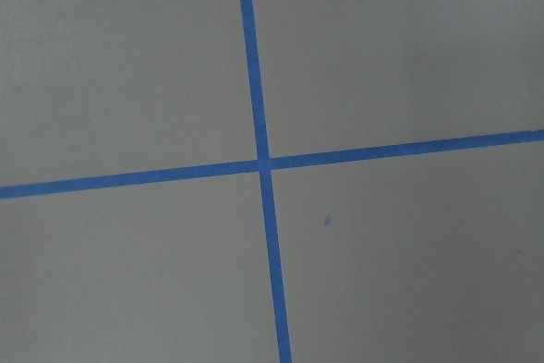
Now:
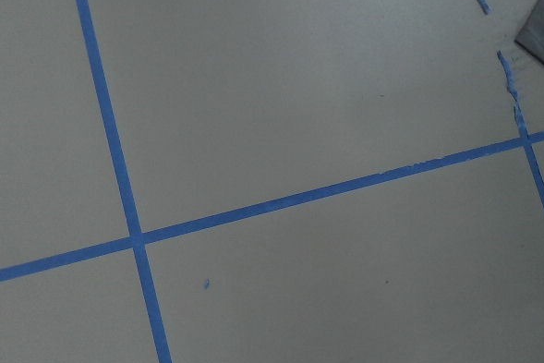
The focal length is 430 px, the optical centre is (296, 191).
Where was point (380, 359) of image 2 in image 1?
[496, 330]
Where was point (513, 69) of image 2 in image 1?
out of view
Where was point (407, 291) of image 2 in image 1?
[540, 264]
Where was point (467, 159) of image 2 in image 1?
out of view
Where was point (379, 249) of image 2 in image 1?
[516, 214]
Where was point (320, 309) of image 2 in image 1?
[441, 267]
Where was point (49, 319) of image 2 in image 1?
[173, 228]
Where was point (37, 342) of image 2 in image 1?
[160, 248]
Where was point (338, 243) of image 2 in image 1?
[472, 200]
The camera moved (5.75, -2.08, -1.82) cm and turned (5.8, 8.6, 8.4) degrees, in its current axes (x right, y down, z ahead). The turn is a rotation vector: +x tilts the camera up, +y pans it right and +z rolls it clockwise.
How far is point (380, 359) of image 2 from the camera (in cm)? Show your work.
Same point in image 1: (496, 330)
Lens distortion: small
Without the rotation = (496, 330) rotated by (-5.8, -8.6, -8.4) degrees = (448, 344)
Disparity in x = 448 - 380 = 68 px
Pixels from centre = 448 - 296 = 152 px
Depth = (focal length * move right - pixels from centre * move ahead) / disparity = (430 * 5.75 - 152 * (-1.82)) / 68 = (2472.5 - (-276.64)) / 68 = 2749.14 / 68 = 40.4 cm
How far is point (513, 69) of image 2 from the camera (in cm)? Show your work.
Same point in image 1: out of view, so can't triangulate
Estimated depth ~ 46.3 cm
